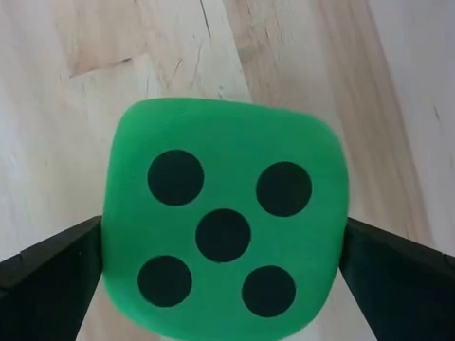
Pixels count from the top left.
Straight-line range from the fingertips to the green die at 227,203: 19 mm.
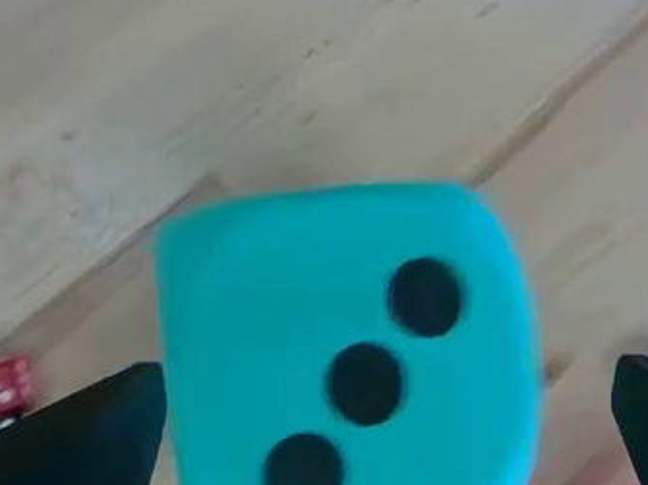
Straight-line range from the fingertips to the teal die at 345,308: 25 mm.
